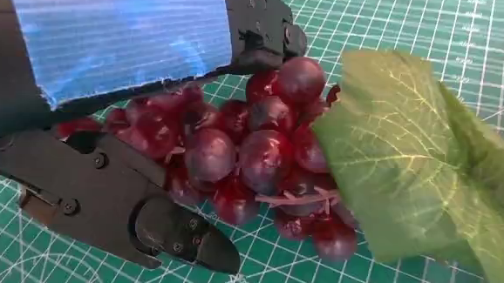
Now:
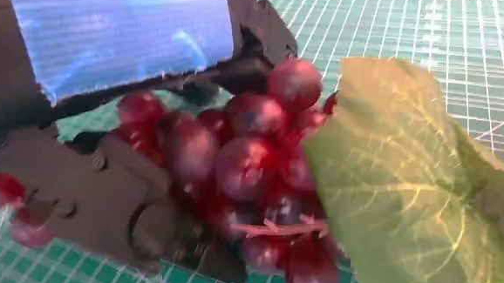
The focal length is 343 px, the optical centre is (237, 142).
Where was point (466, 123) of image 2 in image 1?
[500, 92]
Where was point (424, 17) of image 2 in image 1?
out of view
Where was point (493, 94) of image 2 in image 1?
out of view
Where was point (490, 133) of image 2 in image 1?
out of view
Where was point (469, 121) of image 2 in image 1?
out of view
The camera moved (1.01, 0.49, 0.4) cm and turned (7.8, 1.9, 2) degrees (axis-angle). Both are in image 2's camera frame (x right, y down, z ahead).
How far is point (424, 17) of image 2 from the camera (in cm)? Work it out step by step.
Same point in image 1: out of view, so can't triangulate
Estimated depth ≈ 23.3 cm
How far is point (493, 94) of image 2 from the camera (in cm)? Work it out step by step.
Same point in image 1: out of view, so can't triangulate
Estimated depth ≈ 17.4 cm
